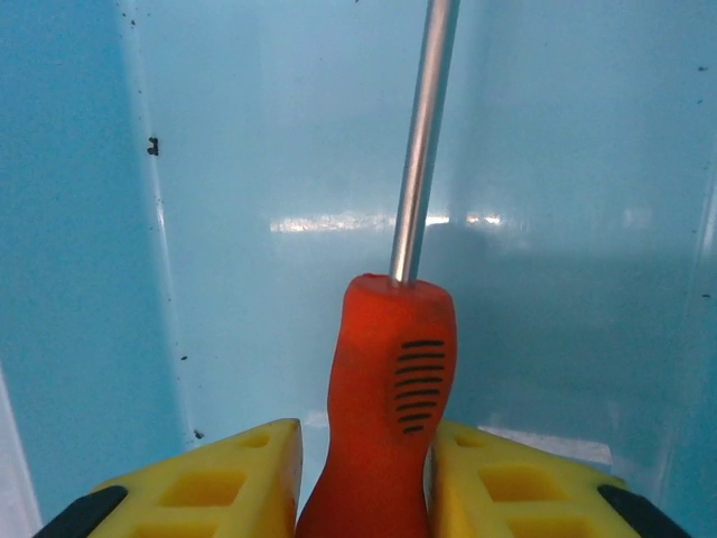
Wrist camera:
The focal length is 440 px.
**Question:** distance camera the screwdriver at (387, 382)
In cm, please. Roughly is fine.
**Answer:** 7 cm

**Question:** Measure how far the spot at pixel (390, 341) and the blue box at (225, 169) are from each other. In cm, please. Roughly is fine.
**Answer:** 7 cm

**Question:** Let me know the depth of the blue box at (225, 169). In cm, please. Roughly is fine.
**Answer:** 12 cm

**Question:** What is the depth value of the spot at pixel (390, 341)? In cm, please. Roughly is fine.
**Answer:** 7 cm

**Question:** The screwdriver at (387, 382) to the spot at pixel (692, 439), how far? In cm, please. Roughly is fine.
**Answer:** 7 cm

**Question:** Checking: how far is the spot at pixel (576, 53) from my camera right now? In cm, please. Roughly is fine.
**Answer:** 8 cm

